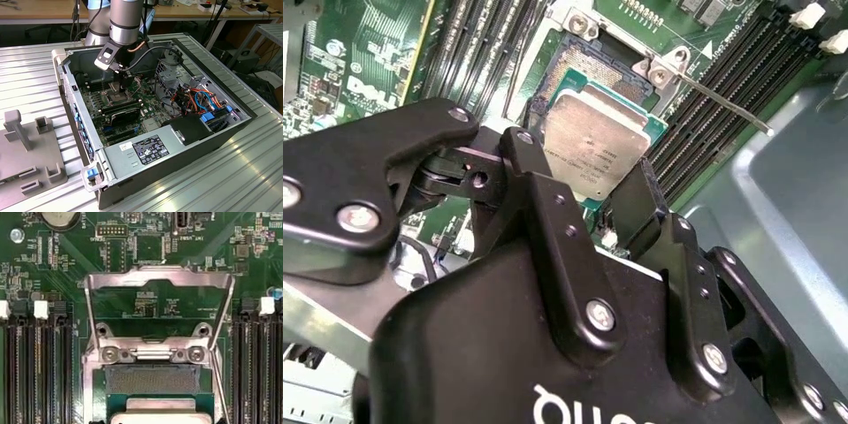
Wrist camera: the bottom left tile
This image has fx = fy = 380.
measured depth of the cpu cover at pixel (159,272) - 20 centimetres
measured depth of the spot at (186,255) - 20 centimetres
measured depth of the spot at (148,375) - 16 centimetres
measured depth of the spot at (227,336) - 21 centimetres
